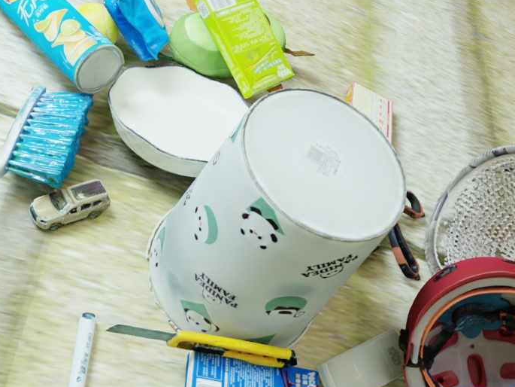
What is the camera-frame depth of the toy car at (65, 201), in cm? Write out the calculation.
Edges: (32, 216), (107, 194)
Real size across the line of sight ≈ 9.1 cm
Size in pixels = √((107 - 32)² + (216 - 194)²) = 78 px
Focal length ≈ 690 px
Distance = focal length × real size / size in pixels = 690 × 9.1 / 78 = 80.5 cm
